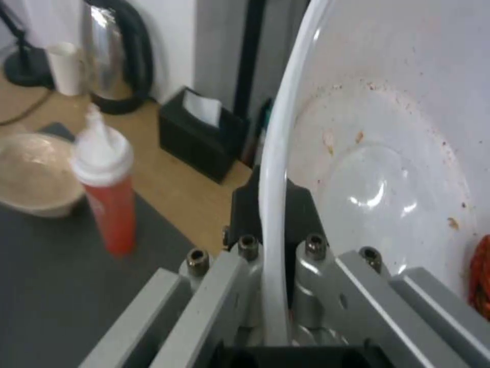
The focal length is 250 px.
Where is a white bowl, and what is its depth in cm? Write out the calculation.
Location: (40, 185)
Edge pixels: (41, 134), (41, 216)
Size in pixels = 216 - 134 = 82 px
Actual size ≈ 16.7 cm
Distance from the camera = focal length · actual size / size in pixels = 250 · 16.7 / 82 = 50.9 cm
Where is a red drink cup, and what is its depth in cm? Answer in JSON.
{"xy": [102, 152], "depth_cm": 38.0}
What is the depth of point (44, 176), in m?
0.55
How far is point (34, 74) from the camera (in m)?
0.74
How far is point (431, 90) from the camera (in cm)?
18.8
